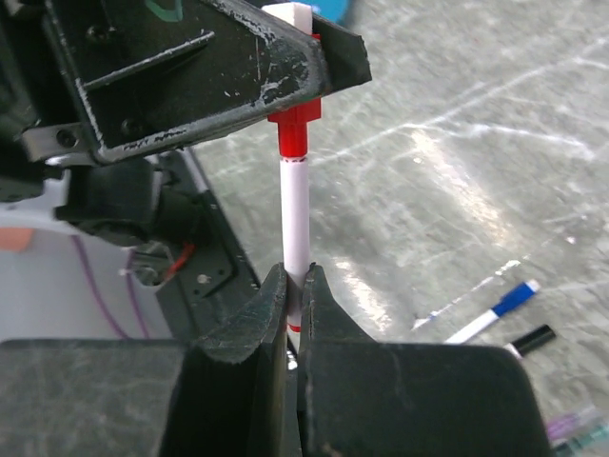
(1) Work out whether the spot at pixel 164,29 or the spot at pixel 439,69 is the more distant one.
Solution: the spot at pixel 439,69
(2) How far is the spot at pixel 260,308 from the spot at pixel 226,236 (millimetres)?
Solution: 348 mm
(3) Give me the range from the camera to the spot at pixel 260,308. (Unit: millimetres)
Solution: 96 mm
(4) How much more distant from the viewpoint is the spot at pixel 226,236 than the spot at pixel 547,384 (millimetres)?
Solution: 153 mm
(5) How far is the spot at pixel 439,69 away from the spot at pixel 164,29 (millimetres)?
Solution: 319 mm
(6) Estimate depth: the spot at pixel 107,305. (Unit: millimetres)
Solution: 498 mm
